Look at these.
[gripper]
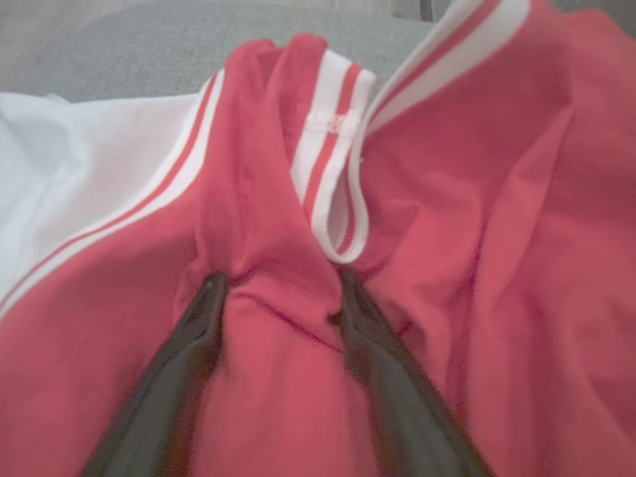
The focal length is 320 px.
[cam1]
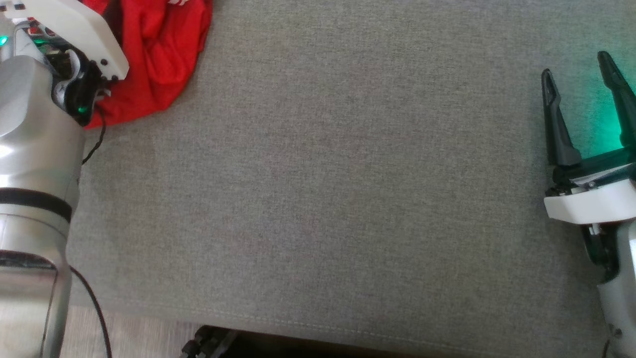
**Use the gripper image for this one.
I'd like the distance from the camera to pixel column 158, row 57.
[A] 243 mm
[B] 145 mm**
[B] 145 mm

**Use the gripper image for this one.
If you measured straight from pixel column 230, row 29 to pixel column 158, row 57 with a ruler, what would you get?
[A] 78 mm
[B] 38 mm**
[B] 38 mm

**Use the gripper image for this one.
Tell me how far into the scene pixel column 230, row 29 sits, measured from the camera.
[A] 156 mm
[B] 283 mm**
[A] 156 mm

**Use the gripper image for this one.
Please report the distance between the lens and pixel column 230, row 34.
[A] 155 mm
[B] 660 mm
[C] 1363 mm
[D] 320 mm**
[A] 155 mm

